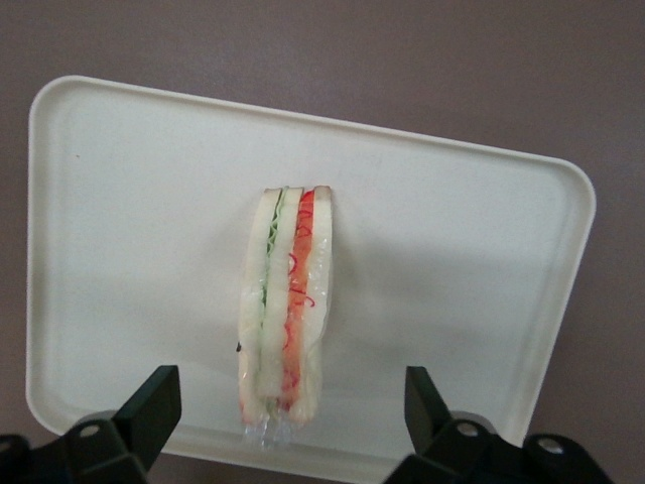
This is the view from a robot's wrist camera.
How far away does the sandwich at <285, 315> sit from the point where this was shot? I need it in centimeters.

About 21.8 cm.

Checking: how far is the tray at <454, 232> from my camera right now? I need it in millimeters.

About 267 mm.

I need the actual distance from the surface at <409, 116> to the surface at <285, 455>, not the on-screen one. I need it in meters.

About 0.267 m.

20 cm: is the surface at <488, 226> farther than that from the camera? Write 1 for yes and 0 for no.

1

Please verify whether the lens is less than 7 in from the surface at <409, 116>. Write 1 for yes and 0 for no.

0

